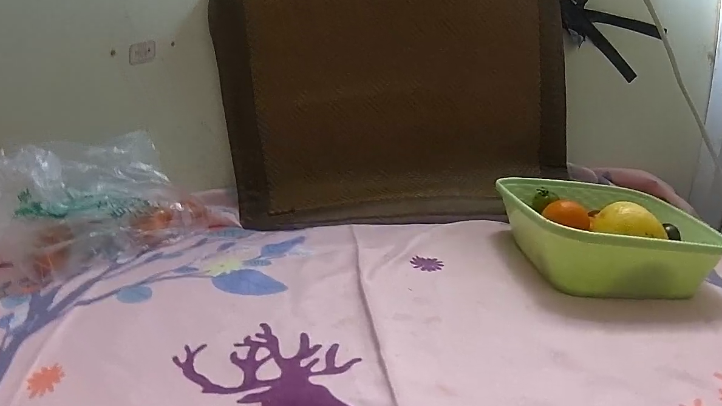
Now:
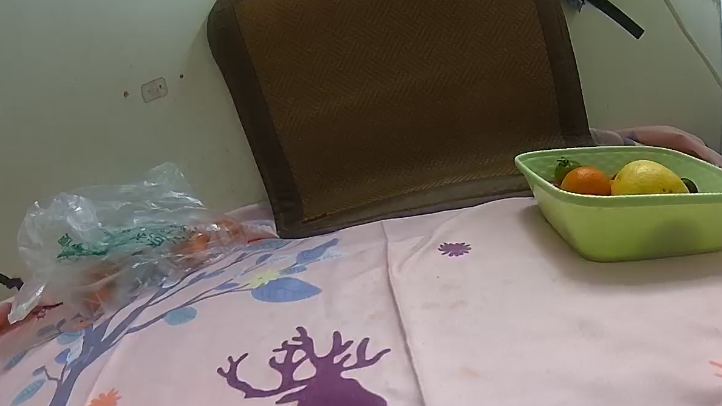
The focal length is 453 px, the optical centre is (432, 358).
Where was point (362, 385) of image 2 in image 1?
[332, 393]
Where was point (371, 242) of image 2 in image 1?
[341, 245]
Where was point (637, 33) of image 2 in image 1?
[630, 76]
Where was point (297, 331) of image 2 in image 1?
[261, 328]
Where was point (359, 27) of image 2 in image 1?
[362, 25]
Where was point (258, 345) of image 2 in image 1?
[217, 336]
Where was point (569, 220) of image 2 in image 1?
[549, 250]
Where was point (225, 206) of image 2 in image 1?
[191, 186]
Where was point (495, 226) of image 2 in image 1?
[467, 246]
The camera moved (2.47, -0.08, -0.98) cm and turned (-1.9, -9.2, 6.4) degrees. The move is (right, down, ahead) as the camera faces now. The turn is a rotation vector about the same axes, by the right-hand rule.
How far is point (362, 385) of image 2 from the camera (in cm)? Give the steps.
Match in image 1: (332, 393)
Lens distortion: small
With the camera's turn undone = (332, 393) rotated by (1.9, 9.2, -6.4) degrees = (410, 384)
Disparity in x = 410 - 362 = 48 px
Pixels from centre = 410 - 432 = -22 px
Depth = (focal length · move right - pixels from centre · move ahead) / disparity = (453 · 2.47 - (-22) · (-0.98)) / 48 = (1118.91 - 21.56) / 48 = 1097.35 / 48 = 22.9 cm
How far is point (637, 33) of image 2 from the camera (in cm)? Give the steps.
Match in image 1: (630, 76)
Lens distortion: too large to triangulate
Estimated depth ≈ 42.7 cm
